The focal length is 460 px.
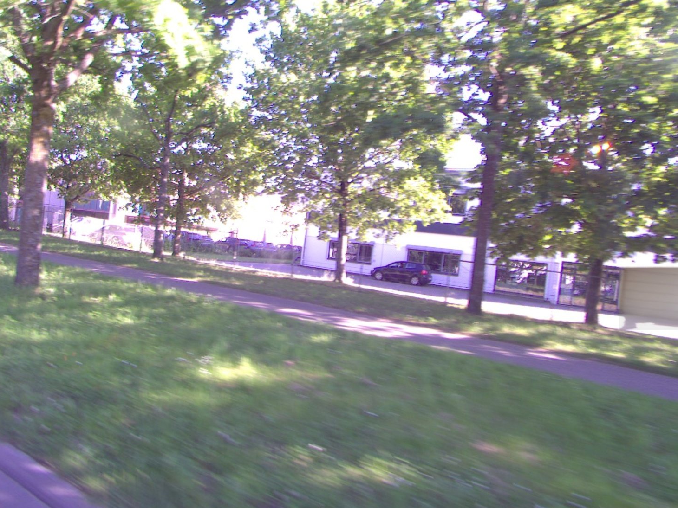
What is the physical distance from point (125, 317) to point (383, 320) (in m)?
5.17

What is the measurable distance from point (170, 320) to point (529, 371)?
209 inches

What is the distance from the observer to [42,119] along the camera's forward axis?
7691 millimetres

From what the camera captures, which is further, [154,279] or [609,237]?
[154,279]

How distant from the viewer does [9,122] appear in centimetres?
1982

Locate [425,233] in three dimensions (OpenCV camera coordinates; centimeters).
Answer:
(597, -141, 3205)

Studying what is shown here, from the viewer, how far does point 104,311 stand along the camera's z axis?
6892mm

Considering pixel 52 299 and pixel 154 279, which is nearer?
pixel 52 299

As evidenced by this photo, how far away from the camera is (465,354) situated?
6.66 metres

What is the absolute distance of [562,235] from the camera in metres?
14.6

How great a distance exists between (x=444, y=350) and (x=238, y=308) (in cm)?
394

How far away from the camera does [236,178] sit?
74.6 feet

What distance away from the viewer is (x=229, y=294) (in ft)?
36.7

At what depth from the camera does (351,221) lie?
18521mm

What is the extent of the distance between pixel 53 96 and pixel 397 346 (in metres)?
7.11

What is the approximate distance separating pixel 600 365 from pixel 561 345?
1072 millimetres

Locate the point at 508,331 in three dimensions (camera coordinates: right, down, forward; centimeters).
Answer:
(360, 159, 985)

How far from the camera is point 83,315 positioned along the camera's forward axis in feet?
21.8

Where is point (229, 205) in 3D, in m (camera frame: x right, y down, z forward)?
(-5.72, -2.45, 23.76)

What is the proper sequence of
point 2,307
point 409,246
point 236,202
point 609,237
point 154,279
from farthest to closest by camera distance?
point 409,246 → point 236,202 → point 154,279 → point 609,237 → point 2,307

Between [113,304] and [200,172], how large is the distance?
16906 millimetres

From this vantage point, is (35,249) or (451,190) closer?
(451,190)

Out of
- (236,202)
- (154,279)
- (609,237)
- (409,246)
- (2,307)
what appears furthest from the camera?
(409,246)
